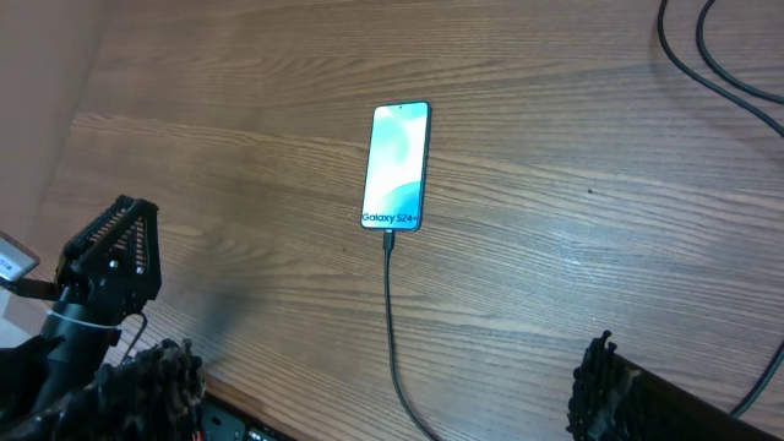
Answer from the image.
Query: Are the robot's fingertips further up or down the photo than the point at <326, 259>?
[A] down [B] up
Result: A
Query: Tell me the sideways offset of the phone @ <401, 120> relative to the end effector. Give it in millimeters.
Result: right by 13 millimeters
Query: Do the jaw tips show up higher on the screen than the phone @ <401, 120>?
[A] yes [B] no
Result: B
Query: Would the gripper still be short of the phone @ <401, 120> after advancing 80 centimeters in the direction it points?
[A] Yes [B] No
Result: B
